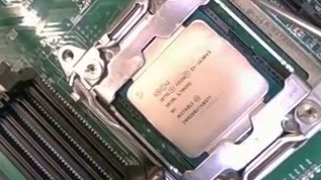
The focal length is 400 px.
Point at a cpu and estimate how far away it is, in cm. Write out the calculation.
Pixel: (197, 90)
Endpoints: (158, 130), (237, 50)
Apparent size = sqrt((237 - 158)**2 + (130 - 50)**2) = 112 px
Real size ~ 4.2 cm
Depth = focal length * real size / apparent size = 400 * 4.2 / 112 = 15.0 cm
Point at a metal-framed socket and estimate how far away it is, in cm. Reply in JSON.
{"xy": [116, 43], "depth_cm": 15.9}
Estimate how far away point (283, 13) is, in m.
0.14
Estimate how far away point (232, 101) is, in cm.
14.8
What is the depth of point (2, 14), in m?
0.18
